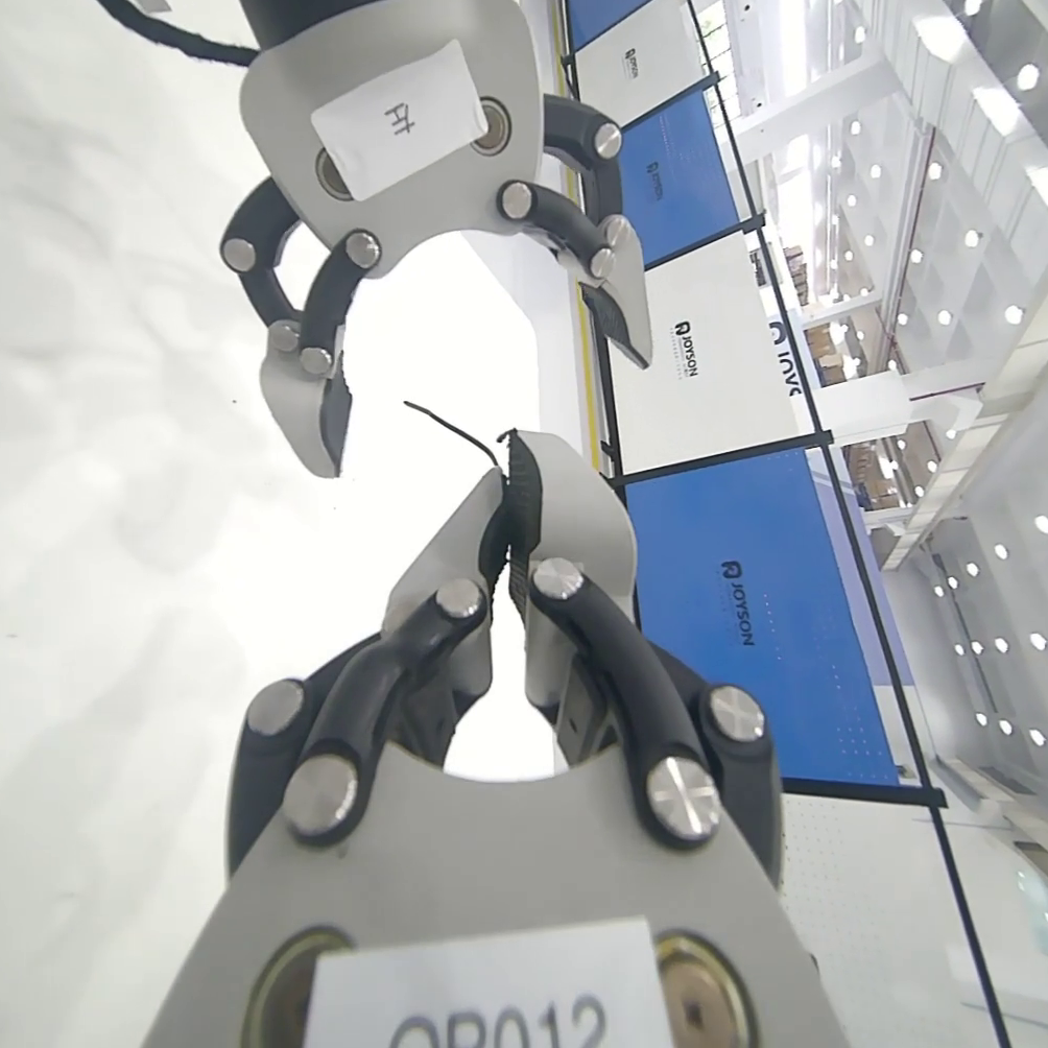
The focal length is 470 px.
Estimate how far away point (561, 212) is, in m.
0.137
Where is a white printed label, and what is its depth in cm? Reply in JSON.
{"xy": [394, 121], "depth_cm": 11.4}
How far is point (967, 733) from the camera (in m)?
4.987
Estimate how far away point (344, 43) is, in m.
0.105
